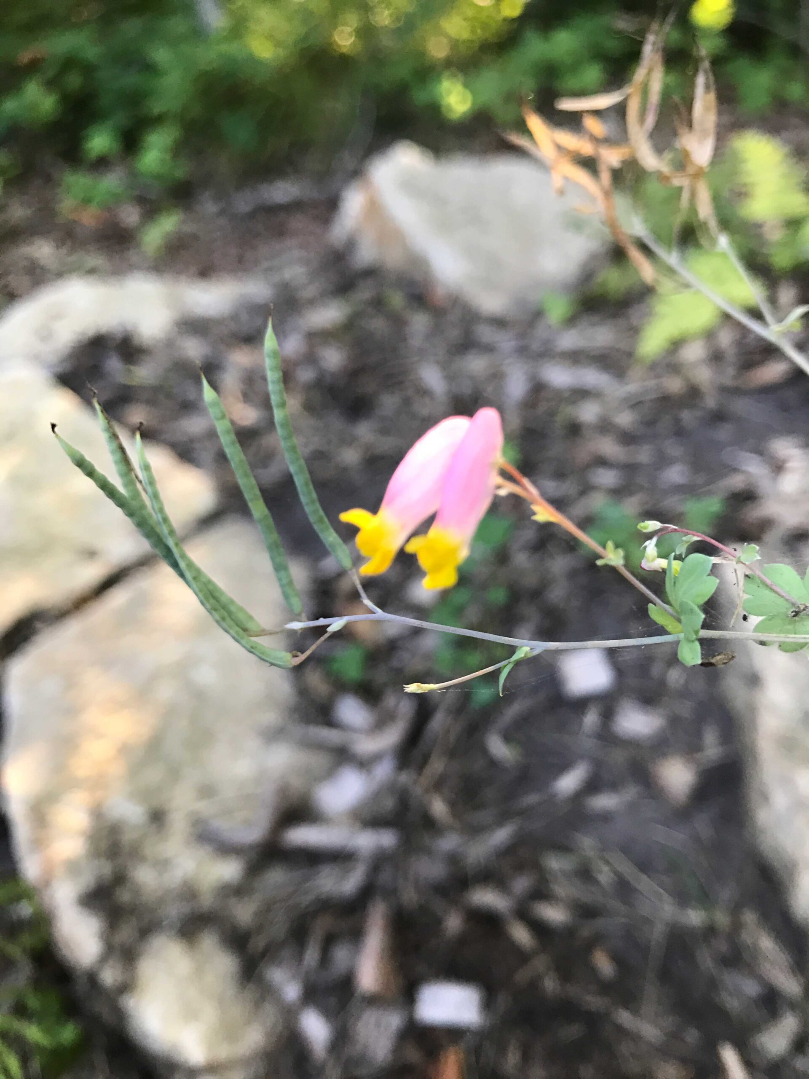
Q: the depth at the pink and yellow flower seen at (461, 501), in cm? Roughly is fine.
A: 9 cm
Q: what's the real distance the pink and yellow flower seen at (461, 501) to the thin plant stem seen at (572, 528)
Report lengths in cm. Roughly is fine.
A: 1 cm
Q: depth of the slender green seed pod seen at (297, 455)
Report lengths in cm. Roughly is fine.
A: 9 cm
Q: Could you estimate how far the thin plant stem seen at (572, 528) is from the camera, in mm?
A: 87 mm
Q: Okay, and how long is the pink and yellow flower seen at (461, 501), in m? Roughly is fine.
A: 0.02 m
